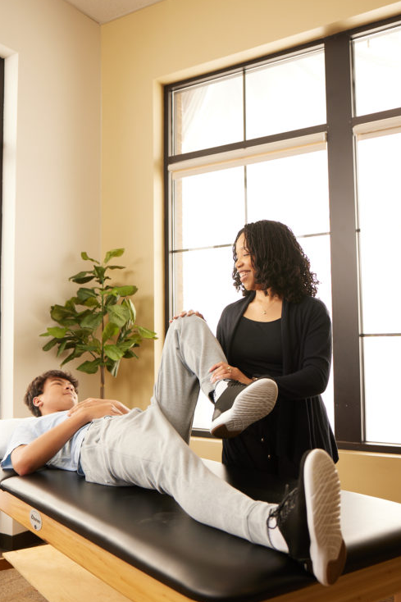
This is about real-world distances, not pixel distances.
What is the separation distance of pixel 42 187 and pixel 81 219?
337 millimetres

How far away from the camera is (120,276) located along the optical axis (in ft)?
11.4

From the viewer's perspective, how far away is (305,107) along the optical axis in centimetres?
307

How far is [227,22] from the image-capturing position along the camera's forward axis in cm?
321

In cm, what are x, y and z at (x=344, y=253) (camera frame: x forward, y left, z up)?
(283, -74, 24)

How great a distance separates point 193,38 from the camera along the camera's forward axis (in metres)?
3.33

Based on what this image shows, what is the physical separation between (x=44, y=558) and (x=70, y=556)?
0.83 meters

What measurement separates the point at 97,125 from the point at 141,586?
3142mm

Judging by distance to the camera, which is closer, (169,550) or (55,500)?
(169,550)

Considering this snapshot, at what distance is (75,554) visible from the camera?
1.34 metres

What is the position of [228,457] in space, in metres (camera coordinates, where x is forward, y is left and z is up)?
(1.85, -0.09, -0.53)

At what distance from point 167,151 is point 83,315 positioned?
1199 millimetres

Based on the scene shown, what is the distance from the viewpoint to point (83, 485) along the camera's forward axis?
158cm

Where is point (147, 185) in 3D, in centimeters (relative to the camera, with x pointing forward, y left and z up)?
(342, 33, 72)

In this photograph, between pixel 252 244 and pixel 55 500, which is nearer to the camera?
pixel 55 500

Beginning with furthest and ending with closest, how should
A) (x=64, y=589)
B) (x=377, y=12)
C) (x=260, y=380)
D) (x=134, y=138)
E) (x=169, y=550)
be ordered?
(x=134, y=138) → (x=377, y=12) → (x=64, y=589) → (x=260, y=380) → (x=169, y=550)

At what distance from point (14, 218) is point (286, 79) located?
68.3 inches

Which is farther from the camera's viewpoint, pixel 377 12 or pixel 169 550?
pixel 377 12

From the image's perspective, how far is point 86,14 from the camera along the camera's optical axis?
3608 millimetres

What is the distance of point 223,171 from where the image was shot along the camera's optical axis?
333 cm

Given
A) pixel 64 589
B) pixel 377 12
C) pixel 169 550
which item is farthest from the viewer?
pixel 377 12

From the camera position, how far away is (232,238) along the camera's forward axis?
3.26m

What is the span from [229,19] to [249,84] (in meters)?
0.37
